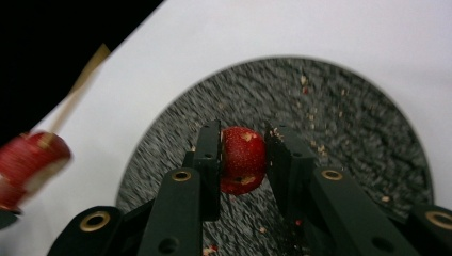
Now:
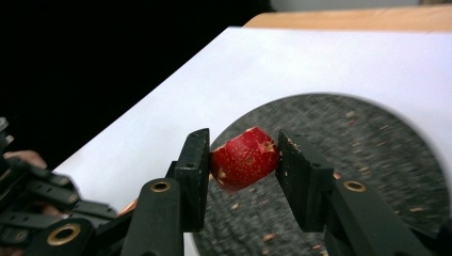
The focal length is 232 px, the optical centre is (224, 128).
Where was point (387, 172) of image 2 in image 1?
[349, 149]
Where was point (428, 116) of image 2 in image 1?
[392, 75]
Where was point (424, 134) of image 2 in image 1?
[389, 97]
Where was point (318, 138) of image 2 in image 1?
[269, 113]
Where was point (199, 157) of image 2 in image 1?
on the gripper
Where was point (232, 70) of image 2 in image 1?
[176, 41]
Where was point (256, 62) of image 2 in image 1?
[202, 29]
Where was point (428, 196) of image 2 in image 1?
[397, 177]
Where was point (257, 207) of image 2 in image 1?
hidden
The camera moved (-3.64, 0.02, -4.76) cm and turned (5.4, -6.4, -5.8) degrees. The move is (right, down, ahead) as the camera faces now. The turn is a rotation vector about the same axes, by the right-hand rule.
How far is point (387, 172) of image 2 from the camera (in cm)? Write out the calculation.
Match in image 1: (349, 149)
Lens distortion: small
Without the rotation = (349, 149) rotated by (-5.4, 6.4, 5.8) degrees = (383, 189)
Disparity in y = 189 - 172 = 17 px
Pixels from centre = 189 - 128 = 61 px
Depth = (focal length · move down - pixels from centre · move ahead) / disparity = (232 · 0.02 - 61 · (-4.76)) / 17 = (4.64 - (-290.36)) / 17 = 295 / 17 = 17.4 cm
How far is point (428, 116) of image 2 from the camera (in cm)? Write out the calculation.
Match in image 1: (392, 75)
Lens distortion: small
Without the rotation = (392, 75) rotated by (-5.4, 6.4, 5.8) degrees = (436, 114)
Disparity in x = 436 - 428 = 8 px, too small to triangulate
Estimated depth ≈ 20.8 cm
